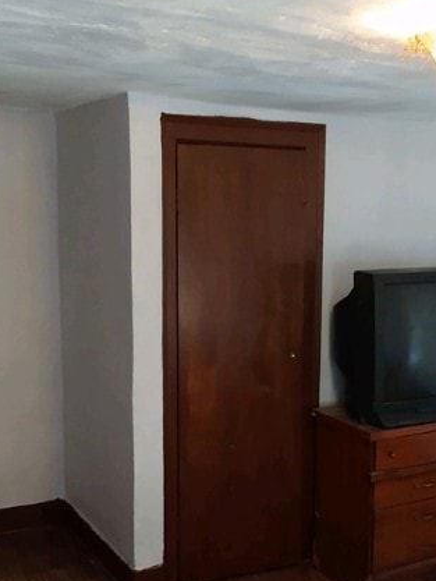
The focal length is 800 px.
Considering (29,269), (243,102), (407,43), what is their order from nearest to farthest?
(407,43), (243,102), (29,269)

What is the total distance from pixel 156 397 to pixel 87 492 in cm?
87

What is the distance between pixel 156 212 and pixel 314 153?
0.82 m

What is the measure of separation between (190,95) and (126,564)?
200 cm

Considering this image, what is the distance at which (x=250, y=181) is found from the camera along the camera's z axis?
3.54 metres

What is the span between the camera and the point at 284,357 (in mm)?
3687

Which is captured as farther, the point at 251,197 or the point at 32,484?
the point at 32,484

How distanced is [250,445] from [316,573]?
2.34 ft

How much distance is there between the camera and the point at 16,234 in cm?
407

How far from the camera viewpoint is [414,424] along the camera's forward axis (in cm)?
345

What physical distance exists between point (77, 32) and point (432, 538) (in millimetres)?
2647

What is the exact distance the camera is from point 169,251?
3.39 m

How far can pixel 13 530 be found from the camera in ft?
13.7

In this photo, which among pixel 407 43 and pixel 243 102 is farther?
pixel 243 102

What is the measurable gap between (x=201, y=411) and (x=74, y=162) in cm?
132

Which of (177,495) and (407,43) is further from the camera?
(177,495)

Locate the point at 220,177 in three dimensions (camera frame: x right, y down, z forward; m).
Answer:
(0.02, -0.47, 3.48)

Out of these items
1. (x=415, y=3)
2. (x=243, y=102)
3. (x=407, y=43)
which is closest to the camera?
(x=415, y=3)

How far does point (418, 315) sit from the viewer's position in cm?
347

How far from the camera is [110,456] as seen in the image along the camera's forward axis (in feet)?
12.0

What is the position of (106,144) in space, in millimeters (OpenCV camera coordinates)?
(-466, -612, 3522)

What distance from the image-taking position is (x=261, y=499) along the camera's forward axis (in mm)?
3681

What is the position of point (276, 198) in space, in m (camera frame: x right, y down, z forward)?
(0.26, -0.40, 3.60)
